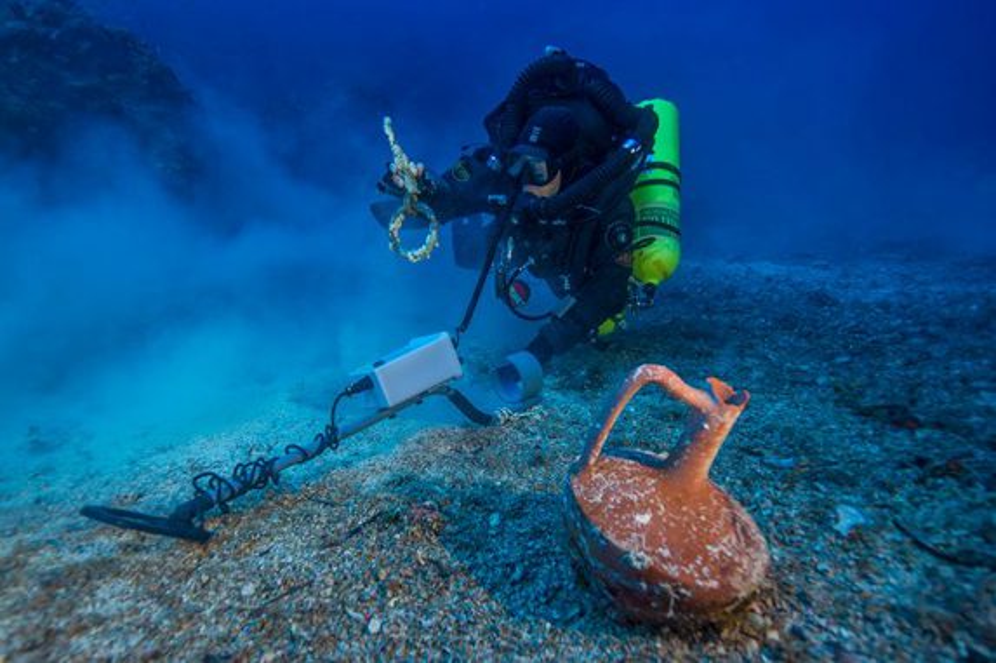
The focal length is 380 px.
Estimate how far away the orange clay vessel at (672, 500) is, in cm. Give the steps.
Edges: (660, 364), (660, 622)
Real span ~ 26.8 cm
Span in pixels = 622 - 364 = 258 px
Depth = focal length * real span / span in pixels = 380 * 26.8 / 258 = 39.5 cm
